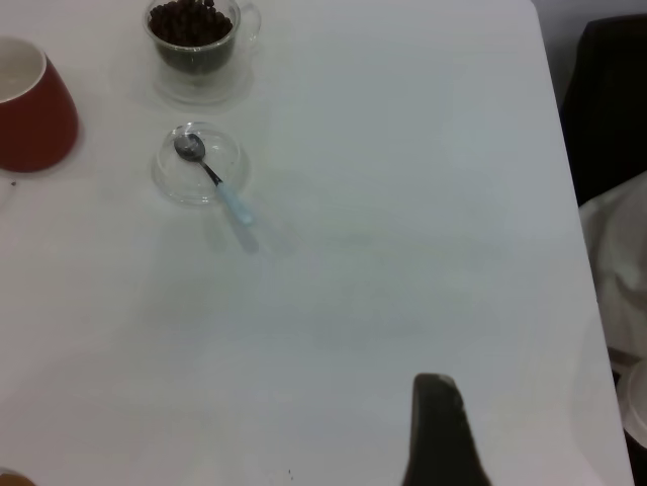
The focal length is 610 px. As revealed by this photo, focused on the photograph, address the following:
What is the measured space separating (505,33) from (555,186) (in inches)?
8.41

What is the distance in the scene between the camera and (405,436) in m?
0.46

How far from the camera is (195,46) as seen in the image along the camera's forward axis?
1.860 ft

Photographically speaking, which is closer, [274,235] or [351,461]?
[351,461]

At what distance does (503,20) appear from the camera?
0.71 meters

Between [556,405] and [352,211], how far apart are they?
0.23 metres

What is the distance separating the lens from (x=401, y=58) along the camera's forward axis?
0.67 metres

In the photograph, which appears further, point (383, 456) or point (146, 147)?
point (146, 147)

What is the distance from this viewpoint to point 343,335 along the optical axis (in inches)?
19.62

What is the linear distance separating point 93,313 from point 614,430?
1.359ft

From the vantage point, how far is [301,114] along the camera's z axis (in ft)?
2.03

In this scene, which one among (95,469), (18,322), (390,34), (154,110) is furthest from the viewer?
(390,34)

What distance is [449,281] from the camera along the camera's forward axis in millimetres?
529

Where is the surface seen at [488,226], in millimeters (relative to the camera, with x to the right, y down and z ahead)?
(155, -21, 561)

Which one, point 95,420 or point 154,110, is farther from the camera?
point 154,110

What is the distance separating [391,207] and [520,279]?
0.13 meters

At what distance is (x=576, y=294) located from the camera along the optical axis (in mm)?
530

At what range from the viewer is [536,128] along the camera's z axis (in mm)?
626

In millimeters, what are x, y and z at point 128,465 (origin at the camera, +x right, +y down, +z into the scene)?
(-134, 153, 439)

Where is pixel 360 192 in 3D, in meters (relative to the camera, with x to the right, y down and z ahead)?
(0.040, -0.052, 0.573)

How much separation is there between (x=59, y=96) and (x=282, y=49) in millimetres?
245

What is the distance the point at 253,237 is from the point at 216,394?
0.14 metres

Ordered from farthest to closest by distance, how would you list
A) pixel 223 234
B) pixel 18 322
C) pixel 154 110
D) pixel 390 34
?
pixel 390 34
pixel 154 110
pixel 223 234
pixel 18 322
